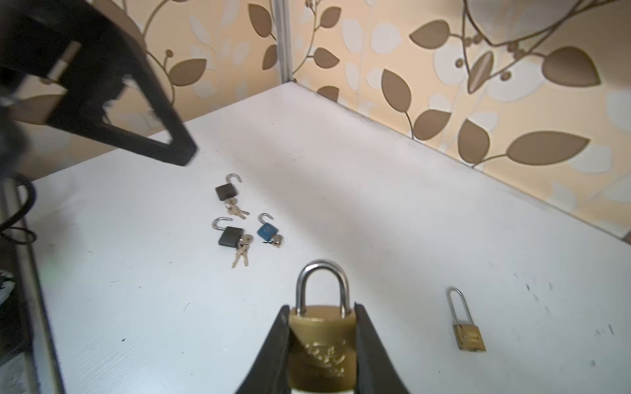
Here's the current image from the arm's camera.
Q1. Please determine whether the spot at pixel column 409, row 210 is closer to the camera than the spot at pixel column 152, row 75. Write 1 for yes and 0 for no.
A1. 0

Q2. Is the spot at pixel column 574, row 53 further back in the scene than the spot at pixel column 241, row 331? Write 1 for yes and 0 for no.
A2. 1

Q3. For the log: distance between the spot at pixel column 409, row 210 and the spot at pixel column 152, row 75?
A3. 41.2 centimeters

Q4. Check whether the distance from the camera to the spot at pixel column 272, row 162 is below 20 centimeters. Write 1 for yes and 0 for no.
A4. 0

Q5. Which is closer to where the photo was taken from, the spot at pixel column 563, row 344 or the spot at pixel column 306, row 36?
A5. The spot at pixel column 563, row 344

